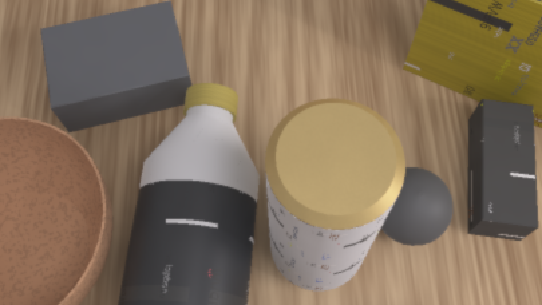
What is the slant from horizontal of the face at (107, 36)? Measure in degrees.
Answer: Approx. 0 degrees.
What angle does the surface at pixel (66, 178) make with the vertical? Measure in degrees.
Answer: Approx. 38 degrees.
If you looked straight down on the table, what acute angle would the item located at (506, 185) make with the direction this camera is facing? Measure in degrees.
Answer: Approx. 11 degrees.
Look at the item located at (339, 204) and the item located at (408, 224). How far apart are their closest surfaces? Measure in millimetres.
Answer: Approx. 6 mm.
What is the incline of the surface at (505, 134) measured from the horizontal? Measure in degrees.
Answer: Approx. 0 degrees.
